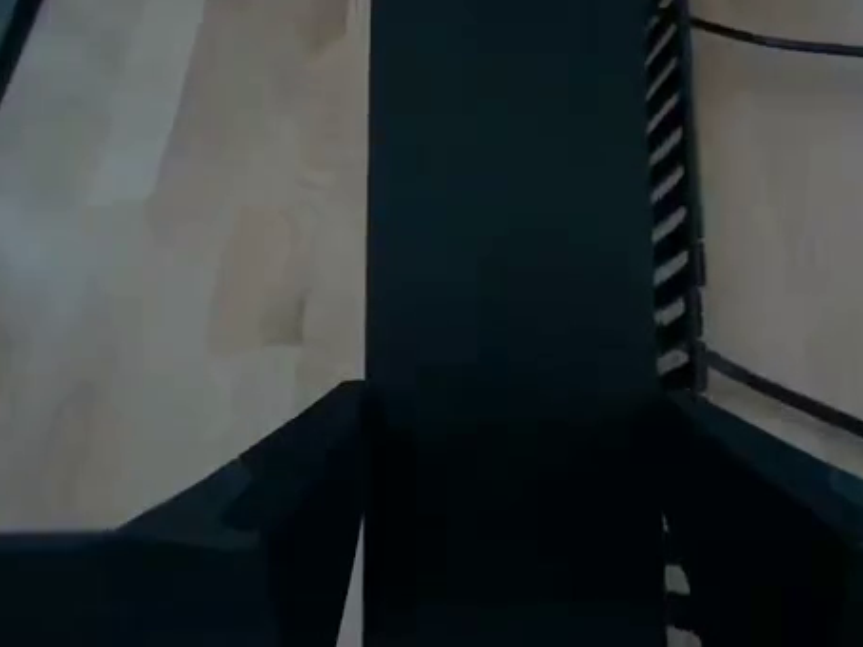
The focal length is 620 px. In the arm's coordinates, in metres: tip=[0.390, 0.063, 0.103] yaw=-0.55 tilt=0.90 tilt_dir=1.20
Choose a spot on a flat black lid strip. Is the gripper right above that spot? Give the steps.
Flat black lid strip: at (502, 248)
Going straight down, the gripper lands at: (513, 412)
Gap right in the image ≈ 0.001 m
Gap up in the image ≈ 0.024 m
Image right, in the arm's axes = (cos(yaw), sin(yaw)) = (cos(-0.55), sin(-0.55)) = (0.853, -0.523)
Image up, in the arm's axes = (-sin(yaw), cos(yaw)) = (0.523, 0.853)
Move = gap right × image right + gap up × image up = 0.001 × (0.853, -0.523) + 0.024 × (0.523, 0.853) = (0.013, 0.020) m
Target = tip + move = (0.390, 0.063) + (0.013, 0.020) = (0.403, 0.083) m
Length of the move = √(0.013² + 0.020²) = 0.024 m
Lined up (within 0.02 m)? 0.024 ≥ 0.02, so no
